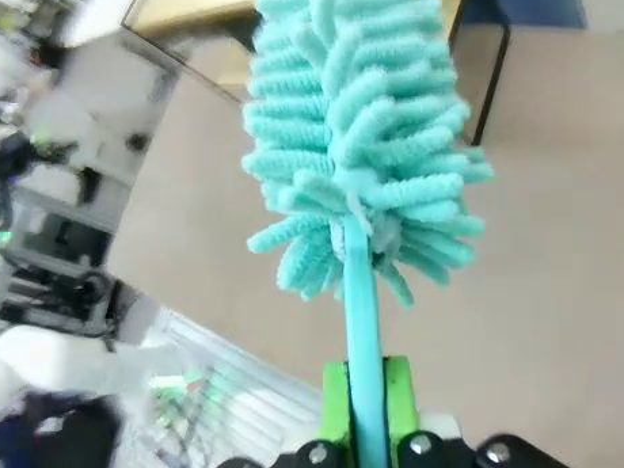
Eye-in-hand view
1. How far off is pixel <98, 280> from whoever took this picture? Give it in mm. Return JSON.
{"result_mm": 2497}
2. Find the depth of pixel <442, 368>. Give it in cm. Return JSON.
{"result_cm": 59.1}
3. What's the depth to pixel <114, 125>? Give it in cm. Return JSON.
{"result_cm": 328.8}
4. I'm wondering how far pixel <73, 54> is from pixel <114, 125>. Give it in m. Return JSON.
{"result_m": 1.941}
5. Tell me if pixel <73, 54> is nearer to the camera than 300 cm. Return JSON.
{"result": false}
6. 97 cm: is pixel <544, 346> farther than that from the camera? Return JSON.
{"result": false}
